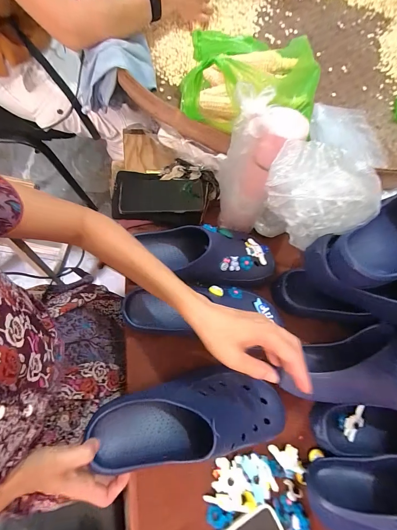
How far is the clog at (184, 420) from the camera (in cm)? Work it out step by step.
Edges: (84, 437), (275, 389)
Real size: about 27.0 cm
Size in pixels = sqrt((275 - 84)^2 + (437 - 389)^2) = 197 px
Focal length: about 260 px
Depth = focal length * real size / size in pixels = 260 * 27.0 / 197 = 35.6 cm
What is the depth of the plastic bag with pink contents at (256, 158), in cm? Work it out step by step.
Edges: (271, 89), (240, 232)
Real size: about 24.4 cm
Size in pixels = sqrt((271 - 240)^2 + (232 - 89)^2) = 146 px
Depth = focal length * real size / size in pixels = 260 * 24.4 / 146 = 43.5 cm
